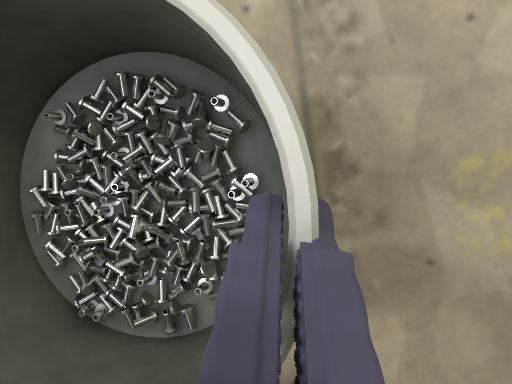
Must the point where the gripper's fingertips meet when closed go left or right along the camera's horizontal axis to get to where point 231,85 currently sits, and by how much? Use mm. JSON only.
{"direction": "left", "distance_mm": 22}

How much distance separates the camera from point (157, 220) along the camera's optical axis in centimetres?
21.4

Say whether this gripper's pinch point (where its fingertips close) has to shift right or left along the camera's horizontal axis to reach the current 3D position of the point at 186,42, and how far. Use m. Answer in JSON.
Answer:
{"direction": "left", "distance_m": 0.038}

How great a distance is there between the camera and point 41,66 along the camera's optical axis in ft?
0.67

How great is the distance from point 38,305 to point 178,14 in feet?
0.49

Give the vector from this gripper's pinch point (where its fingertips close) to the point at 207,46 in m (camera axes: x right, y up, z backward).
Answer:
(-0.029, 0.061, -0.003)

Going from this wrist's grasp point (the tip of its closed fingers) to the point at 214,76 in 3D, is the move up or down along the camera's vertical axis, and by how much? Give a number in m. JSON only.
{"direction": "up", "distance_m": 0.058}

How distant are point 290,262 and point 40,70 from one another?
5.68 inches

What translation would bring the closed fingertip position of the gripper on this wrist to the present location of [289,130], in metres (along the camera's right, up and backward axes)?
(-0.002, 0.026, 0.036)

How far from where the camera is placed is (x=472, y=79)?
0.38 meters

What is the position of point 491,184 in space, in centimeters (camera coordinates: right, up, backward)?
(18.8, 0.6, -37.8)

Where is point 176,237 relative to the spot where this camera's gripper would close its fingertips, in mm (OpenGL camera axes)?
(-47, -11, -43)

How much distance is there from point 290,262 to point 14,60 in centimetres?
14.3

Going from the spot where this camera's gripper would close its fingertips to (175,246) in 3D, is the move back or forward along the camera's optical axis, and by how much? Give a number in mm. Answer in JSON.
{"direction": "forward", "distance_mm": 48}

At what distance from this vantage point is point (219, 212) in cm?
20.4

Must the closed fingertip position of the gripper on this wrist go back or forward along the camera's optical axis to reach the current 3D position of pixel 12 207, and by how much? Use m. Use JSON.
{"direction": "forward", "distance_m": 0.059}

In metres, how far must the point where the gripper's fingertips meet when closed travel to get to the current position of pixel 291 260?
0.04

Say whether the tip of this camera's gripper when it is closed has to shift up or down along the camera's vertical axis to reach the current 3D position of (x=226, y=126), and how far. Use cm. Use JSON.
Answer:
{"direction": "up", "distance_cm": 3.7}

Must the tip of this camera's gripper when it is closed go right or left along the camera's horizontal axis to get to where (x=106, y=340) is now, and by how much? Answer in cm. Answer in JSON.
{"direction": "left", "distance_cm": 8.0}

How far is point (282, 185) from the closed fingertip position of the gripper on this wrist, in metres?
0.03
